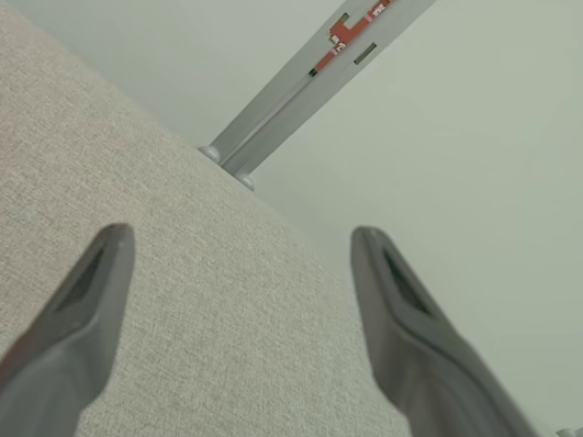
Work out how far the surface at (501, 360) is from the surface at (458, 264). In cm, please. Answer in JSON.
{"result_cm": 26.7}
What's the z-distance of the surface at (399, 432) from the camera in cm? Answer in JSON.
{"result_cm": 38.6}
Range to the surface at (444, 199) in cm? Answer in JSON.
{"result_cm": 86.4}
